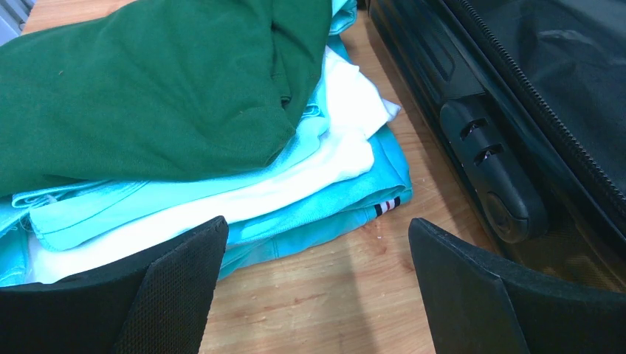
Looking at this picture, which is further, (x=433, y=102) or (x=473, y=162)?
(x=433, y=102)

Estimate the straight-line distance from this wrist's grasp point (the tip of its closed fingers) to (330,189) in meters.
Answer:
0.031

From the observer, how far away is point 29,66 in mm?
227

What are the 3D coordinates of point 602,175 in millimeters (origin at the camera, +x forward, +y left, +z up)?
(107, -96, 2)

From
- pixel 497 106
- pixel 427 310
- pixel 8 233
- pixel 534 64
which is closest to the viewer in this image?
pixel 427 310

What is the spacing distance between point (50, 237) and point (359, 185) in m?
0.164

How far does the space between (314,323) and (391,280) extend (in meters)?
0.056

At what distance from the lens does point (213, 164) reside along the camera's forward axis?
165 millimetres

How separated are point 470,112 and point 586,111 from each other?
0.134m

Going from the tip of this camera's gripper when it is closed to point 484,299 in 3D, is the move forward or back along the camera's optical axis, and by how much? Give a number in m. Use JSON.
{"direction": "back", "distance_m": 0.069}

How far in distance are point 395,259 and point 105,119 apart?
0.195m

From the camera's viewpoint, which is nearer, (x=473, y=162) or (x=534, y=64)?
(x=473, y=162)

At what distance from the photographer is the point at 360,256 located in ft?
0.705

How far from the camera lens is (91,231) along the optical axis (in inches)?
6.50

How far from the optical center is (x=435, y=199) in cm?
23.4

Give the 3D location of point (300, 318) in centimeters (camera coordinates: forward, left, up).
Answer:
(19.6, 1.1, -8.5)

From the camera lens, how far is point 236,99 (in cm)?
18.9

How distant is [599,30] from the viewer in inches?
10.04

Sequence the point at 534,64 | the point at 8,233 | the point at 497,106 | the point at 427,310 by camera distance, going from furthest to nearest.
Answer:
the point at 534,64, the point at 8,233, the point at 497,106, the point at 427,310

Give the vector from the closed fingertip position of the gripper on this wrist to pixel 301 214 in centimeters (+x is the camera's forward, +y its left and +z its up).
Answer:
(2.1, 0.8, 0.0)

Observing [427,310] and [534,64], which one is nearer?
[427,310]

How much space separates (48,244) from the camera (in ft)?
0.535

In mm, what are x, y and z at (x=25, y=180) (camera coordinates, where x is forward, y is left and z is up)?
(162, 151, 0)

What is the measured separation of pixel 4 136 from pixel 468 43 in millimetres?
250

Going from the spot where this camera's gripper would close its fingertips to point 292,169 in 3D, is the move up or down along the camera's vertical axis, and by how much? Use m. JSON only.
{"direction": "up", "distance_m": 0.024}

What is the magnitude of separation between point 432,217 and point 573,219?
106 millimetres

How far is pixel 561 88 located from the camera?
0.234m
